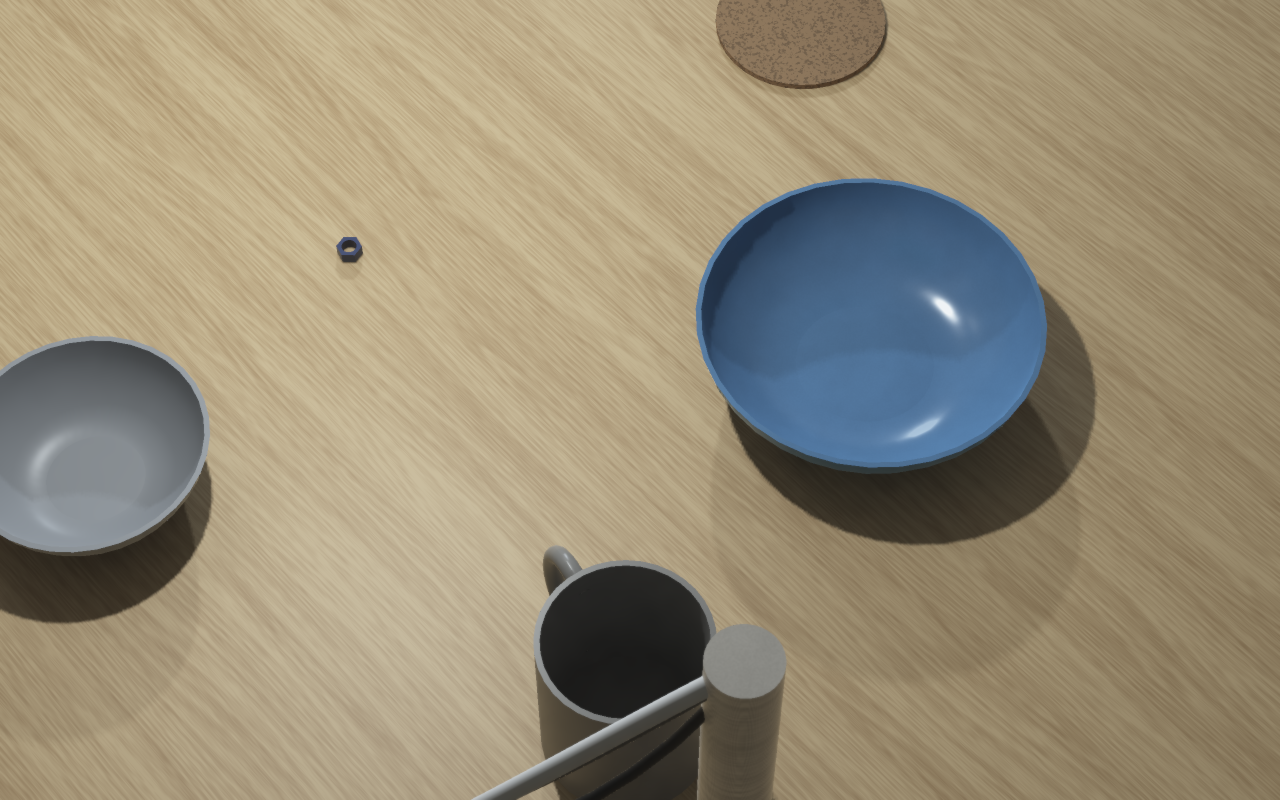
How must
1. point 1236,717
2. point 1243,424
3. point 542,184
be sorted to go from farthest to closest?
point 542,184 → point 1243,424 → point 1236,717

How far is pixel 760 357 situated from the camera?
1.374 meters

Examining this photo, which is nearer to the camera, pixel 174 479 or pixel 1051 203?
pixel 174 479

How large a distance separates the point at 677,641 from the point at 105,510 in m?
0.322

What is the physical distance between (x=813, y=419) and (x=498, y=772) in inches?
10.45

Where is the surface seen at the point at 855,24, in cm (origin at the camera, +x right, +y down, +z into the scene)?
(13.1, -22.9, 151.1)

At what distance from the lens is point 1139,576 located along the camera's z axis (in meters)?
1.309

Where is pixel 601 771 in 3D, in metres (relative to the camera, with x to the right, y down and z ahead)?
(-0.019, 0.180, 1.201)

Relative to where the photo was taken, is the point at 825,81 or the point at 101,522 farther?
the point at 825,81

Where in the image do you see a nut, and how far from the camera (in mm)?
[346, 244], 1423 mm

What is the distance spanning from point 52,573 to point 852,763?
0.432 meters

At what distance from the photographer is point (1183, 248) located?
56.08 inches

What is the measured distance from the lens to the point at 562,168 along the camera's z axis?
4.778 ft

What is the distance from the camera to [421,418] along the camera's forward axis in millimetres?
1363

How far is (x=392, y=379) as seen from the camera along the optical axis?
1.376 m

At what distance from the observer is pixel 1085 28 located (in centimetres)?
151.4

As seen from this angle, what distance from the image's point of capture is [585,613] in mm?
1228

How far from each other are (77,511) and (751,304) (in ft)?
1.263

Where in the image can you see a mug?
[617, 665]
